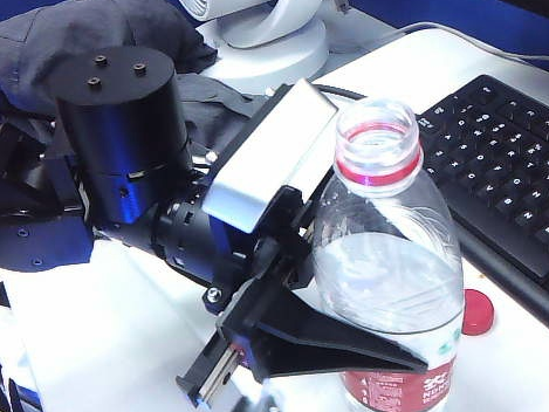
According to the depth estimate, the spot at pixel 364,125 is 18.3 centimeters from the camera.
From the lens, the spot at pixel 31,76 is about 50.4 centimeters away.
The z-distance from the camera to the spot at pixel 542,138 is 42.9 centimeters.
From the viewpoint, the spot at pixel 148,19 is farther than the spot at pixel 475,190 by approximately 15.4 centimeters.
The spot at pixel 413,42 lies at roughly 62.8 centimeters from the camera.
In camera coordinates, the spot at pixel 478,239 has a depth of 39.6 centimeters.
